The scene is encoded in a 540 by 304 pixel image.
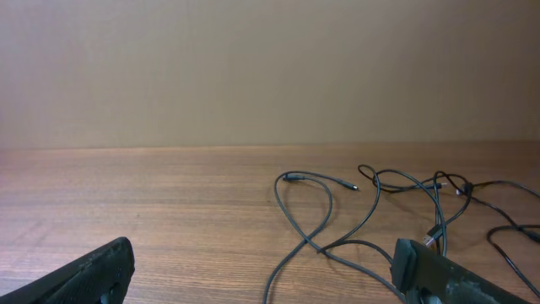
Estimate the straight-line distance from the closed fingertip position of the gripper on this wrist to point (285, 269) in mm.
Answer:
244

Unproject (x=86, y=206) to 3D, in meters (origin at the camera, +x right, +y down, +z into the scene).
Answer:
(-0.304, 0.093, 0.457)

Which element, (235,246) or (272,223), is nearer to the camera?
(235,246)

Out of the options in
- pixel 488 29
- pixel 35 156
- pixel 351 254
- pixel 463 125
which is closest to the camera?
pixel 351 254

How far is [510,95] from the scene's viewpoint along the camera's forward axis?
0.544 m

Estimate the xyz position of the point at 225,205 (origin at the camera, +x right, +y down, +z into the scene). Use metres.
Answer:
(-0.066, 0.087, 0.436)

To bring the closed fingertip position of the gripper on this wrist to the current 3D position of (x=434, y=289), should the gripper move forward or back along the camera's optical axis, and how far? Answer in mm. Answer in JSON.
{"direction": "back", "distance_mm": 20}

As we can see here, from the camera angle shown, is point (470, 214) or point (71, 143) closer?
point (470, 214)

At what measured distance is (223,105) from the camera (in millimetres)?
615

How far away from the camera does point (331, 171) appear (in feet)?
1.670

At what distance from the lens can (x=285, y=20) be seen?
0.520 m

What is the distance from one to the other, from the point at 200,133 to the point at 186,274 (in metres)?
0.387

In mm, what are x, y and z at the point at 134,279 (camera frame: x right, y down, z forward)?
(-155, 149, 317)

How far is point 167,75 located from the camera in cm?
59.4

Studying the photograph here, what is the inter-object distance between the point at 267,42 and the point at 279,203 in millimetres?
319

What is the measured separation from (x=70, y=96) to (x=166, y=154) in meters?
0.274

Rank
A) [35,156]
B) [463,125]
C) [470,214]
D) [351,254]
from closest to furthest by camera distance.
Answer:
1. [351,254]
2. [470,214]
3. [463,125]
4. [35,156]

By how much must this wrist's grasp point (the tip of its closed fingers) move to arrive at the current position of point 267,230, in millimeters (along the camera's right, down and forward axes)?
(0, 75, 282)

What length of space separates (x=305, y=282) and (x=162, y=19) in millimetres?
535

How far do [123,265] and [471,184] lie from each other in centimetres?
50.0

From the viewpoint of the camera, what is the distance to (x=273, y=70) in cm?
56.6

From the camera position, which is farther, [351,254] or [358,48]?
[358,48]

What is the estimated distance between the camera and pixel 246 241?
0.361m

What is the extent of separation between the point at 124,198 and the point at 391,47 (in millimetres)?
565

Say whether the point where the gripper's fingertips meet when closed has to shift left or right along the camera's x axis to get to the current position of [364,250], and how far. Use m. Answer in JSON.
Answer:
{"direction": "right", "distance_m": 0.120}

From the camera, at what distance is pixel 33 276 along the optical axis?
32.9 centimetres

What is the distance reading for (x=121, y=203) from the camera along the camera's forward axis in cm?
45.8
